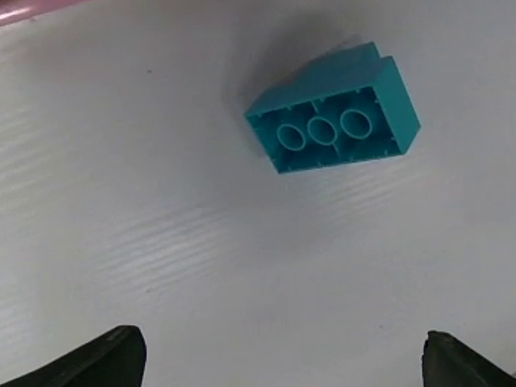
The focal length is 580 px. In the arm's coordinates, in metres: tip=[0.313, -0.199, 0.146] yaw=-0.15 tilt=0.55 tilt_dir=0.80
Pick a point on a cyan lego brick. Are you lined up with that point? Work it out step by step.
Cyan lego brick: at (343, 110)
Where the gripper would land: (190, 196)
Gap right in the picture ≈ 0.053 m
Gap up in the picture ≈ 0.043 m
Picture right, in the arm's axes = (cos(yaw), sin(yaw)) = (cos(-0.15), sin(-0.15)) = (0.989, -0.149)
Picture up, in the arm's axes = (-sin(yaw), cos(yaw)) = (0.149, 0.989)
Move = gap right × picture right + gap up × picture up = 0.053 × (0.989, -0.149) + 0.043 × (0.149, 0.989) = (0.059, 0.035) m
New position = tip + move = (0.313, -0.199) + (0.059, 0.035) = (0.372, -0.164) m
Length of the move = √(0.059² + 0.035²) = 0.069 m
Lined up (within 0.02 m)? 0.069 ≥ 0.02, so no
